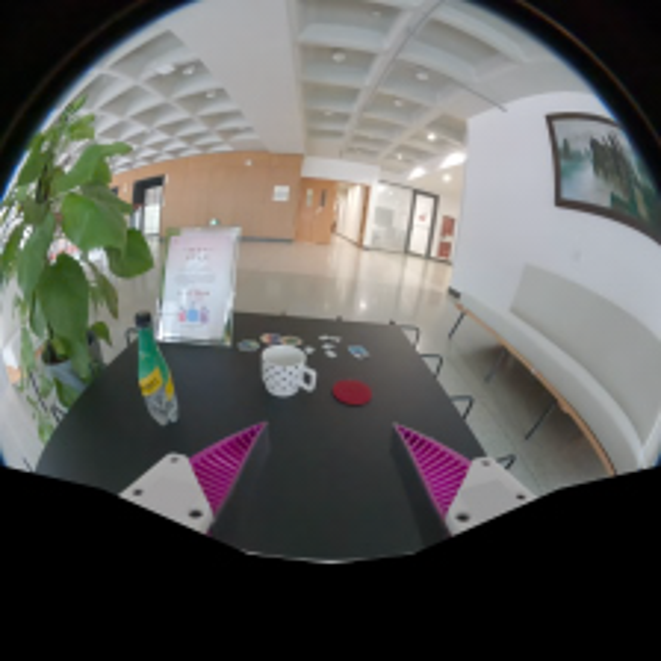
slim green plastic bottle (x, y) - x=154, y=376
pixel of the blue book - Blue book not found
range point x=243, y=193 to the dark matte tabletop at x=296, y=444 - 304.1 inches
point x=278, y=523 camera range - 10.3 inches
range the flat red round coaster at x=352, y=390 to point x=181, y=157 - 345.8 inches
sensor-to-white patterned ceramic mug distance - 19.3 inches
